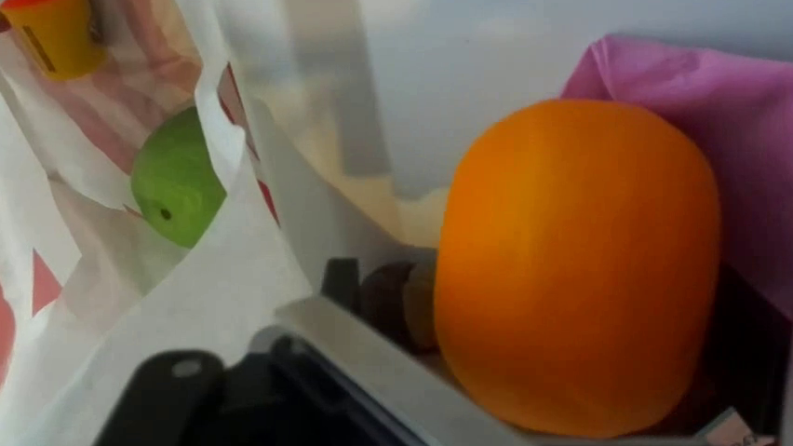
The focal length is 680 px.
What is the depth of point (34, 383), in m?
0.394
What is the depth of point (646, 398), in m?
0.132
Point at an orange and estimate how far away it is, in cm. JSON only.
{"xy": [583, 213], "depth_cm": 12.7}
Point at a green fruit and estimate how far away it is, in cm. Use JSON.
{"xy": [177, 190], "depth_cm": 34.1}
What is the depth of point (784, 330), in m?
0.128
